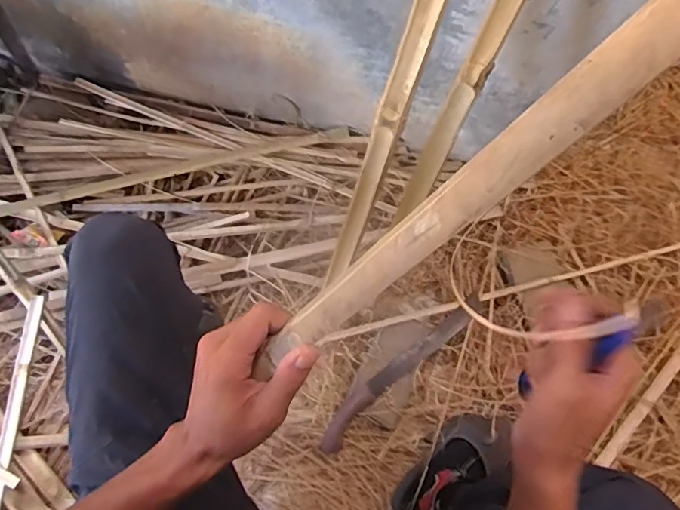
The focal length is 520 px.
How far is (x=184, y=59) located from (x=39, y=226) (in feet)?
1.438

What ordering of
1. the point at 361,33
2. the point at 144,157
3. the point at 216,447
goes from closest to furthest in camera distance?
the point at 216,447 → the point at 361,33 → the point at 144,157

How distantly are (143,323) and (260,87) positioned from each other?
670mm

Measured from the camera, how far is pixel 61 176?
102.9 cm

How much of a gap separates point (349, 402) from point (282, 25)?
66.5cm

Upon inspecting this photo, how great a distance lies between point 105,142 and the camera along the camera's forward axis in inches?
42.27

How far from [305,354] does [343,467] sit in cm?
65.2

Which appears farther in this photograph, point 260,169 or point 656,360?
point 260,169

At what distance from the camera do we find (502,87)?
90.5 cm

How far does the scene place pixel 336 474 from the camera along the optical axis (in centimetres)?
91.2

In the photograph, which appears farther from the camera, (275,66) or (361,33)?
(275,66)

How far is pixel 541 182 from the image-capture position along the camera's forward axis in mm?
1102

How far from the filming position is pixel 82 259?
1.662ft

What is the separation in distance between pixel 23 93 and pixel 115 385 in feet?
2.963

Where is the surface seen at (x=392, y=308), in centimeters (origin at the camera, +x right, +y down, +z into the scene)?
(10.6, 11.0, 106.1)

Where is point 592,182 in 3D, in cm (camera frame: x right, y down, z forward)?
(53.0, -15.2, 112.5)

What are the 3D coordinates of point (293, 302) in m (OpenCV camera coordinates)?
(-0.095, 0.097, 1.041)

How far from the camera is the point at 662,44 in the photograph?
20.2 centimetres

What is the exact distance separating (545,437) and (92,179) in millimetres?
972

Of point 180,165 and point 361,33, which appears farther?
point 180,165

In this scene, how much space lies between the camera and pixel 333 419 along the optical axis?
0.897m

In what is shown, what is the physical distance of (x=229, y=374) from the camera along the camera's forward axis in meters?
0.349

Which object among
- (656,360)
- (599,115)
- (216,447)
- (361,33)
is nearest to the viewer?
(599,115)
